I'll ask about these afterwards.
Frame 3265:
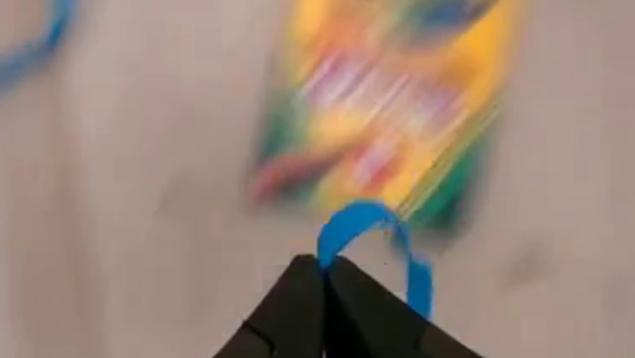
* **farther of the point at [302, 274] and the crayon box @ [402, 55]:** crayon box @ [402, 55]
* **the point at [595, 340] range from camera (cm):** 20.4
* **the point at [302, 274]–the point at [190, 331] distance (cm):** 9.6
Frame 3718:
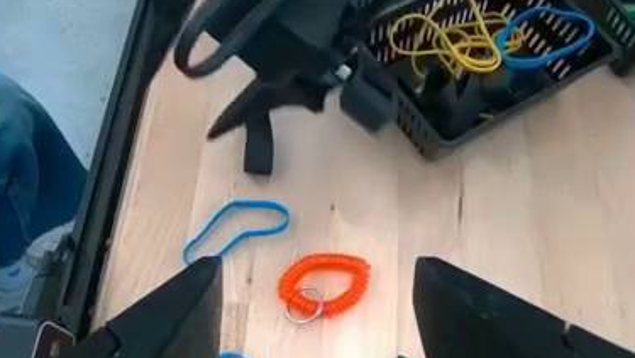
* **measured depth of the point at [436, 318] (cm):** 9.8
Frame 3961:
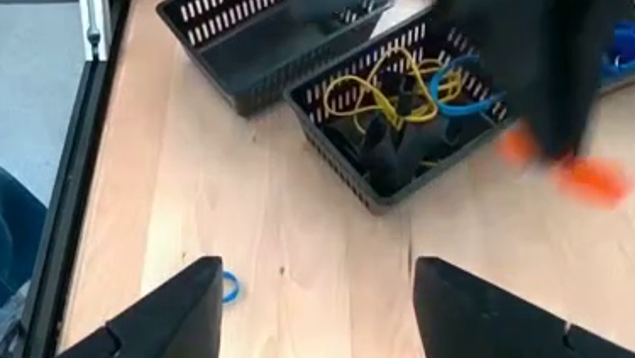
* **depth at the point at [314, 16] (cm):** 19.0
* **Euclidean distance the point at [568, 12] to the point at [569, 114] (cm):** 3.7
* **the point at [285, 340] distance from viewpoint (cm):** 35.3
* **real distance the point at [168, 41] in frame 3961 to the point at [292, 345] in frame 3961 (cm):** 28.7
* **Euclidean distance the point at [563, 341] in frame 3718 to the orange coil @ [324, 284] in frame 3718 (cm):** 28.9
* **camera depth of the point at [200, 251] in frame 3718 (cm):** 36.1
